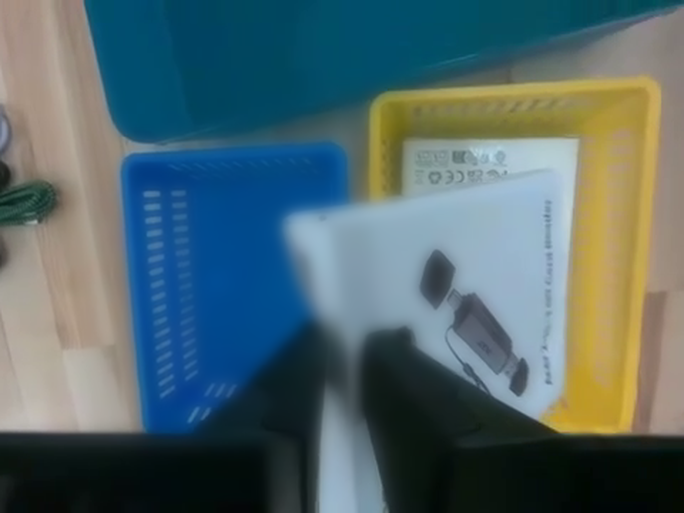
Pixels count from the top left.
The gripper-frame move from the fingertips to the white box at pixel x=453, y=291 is 3.3 centimetres to the right, 0.1 centimetres up and 2.5 centimetres forward.
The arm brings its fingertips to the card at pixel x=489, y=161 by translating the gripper 8.5 centimetres to the right, 2.0 centimetres up and 14.0 centimetres forward.
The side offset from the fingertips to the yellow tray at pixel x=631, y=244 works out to 13.1 centimetres to the right.
